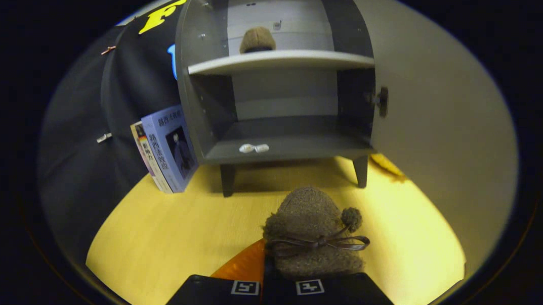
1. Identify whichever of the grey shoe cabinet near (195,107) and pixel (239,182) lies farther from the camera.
pixel (239,182)
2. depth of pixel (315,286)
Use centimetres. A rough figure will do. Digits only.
5
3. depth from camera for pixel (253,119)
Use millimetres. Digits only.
489
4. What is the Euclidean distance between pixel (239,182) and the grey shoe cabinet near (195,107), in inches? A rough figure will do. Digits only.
9
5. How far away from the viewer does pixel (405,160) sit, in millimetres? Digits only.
188
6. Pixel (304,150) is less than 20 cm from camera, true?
Nope.
